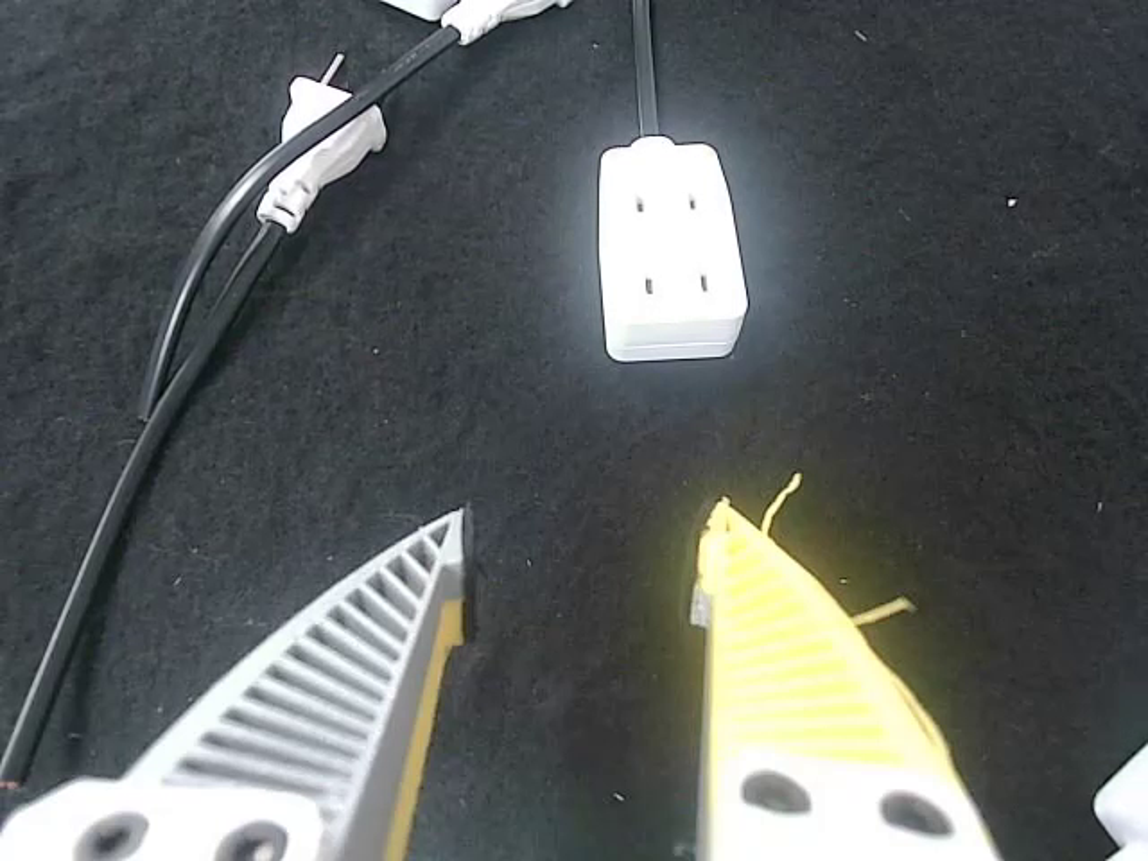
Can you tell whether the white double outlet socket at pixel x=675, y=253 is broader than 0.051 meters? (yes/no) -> no
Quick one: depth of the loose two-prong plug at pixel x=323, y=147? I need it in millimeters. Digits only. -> 195
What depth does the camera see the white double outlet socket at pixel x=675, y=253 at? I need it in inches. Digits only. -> 6.9
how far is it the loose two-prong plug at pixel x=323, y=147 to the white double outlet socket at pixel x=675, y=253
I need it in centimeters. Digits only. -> 8.8
